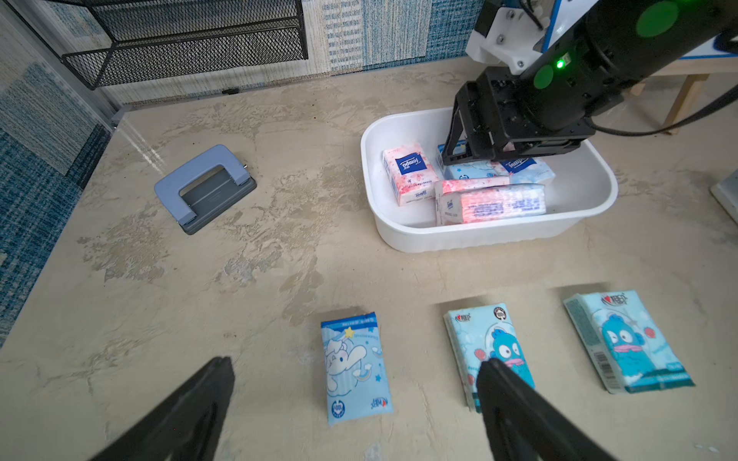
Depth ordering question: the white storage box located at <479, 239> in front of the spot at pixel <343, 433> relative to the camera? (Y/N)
N.

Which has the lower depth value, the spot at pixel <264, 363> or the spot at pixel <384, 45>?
The spot at pixel <264, 363>.

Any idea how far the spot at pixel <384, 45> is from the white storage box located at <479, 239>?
416 mm.

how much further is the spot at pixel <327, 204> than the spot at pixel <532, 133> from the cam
127 mm.

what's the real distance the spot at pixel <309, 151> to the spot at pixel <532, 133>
281 mm.

